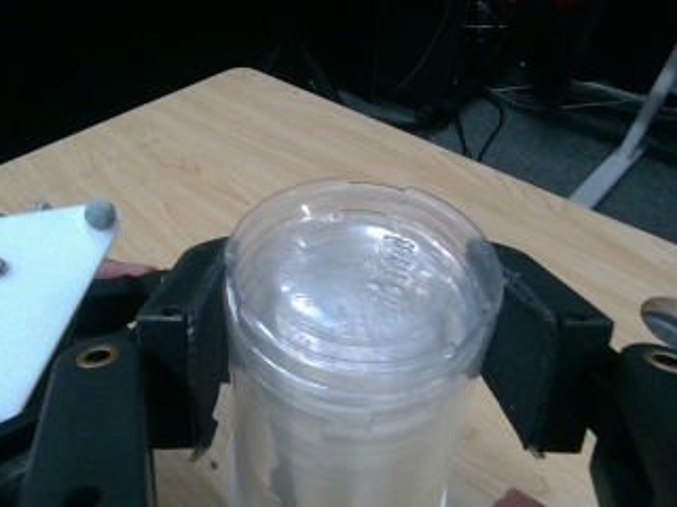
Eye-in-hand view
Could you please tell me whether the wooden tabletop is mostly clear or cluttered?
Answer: Mostly clear
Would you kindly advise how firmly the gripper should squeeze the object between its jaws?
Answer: Gently, to avoid crushing it
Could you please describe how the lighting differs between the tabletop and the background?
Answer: The tabletop is fairly well lit, while the background is very dark.
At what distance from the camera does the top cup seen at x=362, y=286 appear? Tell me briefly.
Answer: Somewhere near 8.8 cm.
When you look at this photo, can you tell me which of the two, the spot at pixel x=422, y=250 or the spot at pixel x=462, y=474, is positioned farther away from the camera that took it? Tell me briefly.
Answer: The spot at pixel x=462, y=474, by depth.
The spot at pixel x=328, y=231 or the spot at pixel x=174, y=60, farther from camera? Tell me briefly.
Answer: The more distant is the spot at pixel x=174, y=60.
